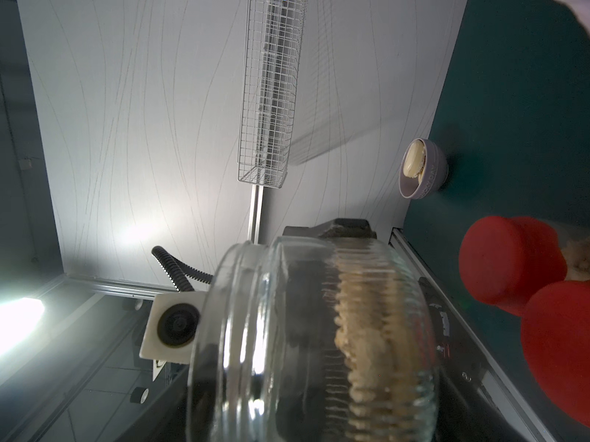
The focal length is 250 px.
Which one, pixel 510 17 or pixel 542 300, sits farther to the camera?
pixel 510 17

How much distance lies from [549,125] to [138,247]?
96.4 cm

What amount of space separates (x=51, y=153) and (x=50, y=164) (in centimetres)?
3.2

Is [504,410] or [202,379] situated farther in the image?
[504,410]

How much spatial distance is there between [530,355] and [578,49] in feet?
1.077

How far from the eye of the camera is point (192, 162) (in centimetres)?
69.0

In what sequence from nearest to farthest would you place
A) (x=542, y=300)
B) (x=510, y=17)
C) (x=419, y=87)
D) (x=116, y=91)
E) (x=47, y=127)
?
(x=542, y=300)
(x=510, y=17)
(x=419, y=87)
(x=116, y=91)
(x=47, y=127)

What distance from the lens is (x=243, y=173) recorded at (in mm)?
686

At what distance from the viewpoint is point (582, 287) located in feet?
0.385

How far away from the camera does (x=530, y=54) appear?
0.309 metres

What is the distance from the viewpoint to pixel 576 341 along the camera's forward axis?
0.380ft

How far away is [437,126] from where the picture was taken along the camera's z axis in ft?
1.737

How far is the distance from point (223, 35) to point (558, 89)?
62.1 cm

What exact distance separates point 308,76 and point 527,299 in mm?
585

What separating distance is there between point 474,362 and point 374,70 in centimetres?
57.6

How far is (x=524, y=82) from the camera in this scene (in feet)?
1.023

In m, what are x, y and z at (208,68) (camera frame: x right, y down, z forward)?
(-0.204, -0.341, 0.603)

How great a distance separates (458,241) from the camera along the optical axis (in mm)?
404

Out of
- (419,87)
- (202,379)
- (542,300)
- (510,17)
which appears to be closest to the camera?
(202,379)

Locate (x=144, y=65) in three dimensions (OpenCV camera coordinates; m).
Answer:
(-0.356, -0.346, 0.615)

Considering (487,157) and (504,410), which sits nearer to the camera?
(504,410)

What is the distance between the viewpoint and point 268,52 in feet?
1.852

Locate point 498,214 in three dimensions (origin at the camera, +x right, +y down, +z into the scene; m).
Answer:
(0.287, -0.009, 0.328)
